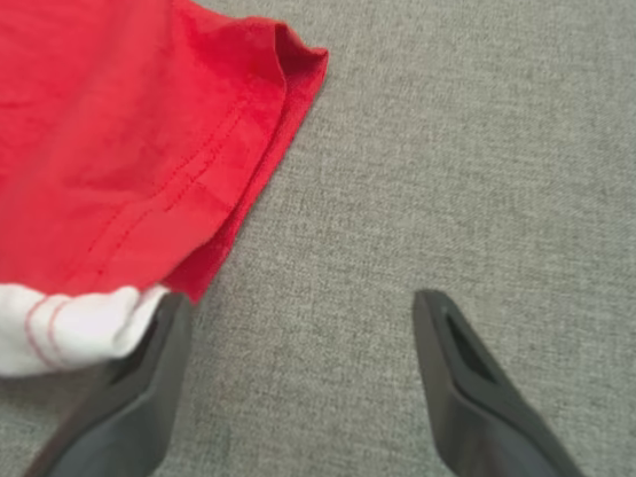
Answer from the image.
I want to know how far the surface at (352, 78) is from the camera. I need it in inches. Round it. Roughly 7 inches
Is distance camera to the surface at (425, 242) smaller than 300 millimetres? Yep
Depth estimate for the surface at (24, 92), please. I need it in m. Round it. Roughly 0.17 metres
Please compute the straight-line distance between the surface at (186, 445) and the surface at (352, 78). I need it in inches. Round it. Roughly 5 inches
